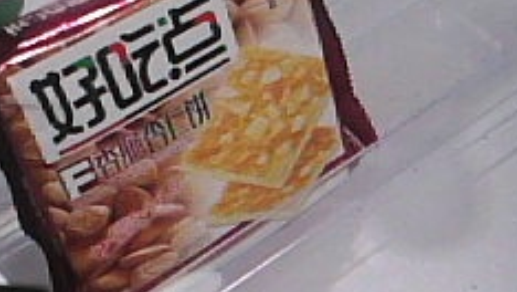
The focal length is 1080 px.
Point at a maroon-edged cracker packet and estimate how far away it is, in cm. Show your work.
Location: (164, 111)
Endpoints: (15, 194), (332, 28)
Span in the image = sqrt((332 - 15)^2 + (194 - 28)^2) = 358 px
Real span ≈ 13.3 cm
Distance from the camera = focal length * real span / span in the image = 1080 * 13.3 / 358 = 40.1 cm
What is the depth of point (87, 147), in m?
0.37
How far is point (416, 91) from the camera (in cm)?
50.6
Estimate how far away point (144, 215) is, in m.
0.40
